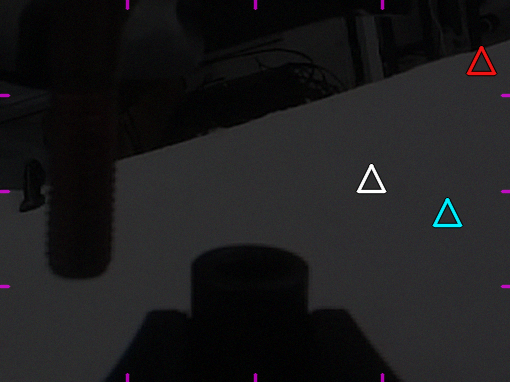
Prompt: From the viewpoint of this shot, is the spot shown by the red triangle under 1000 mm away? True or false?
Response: true

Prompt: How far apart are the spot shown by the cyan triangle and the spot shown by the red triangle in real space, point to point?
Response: ~248 mm

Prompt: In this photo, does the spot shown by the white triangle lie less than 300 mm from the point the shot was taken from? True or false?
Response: false

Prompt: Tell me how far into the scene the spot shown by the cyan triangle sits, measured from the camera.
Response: ~546 mm

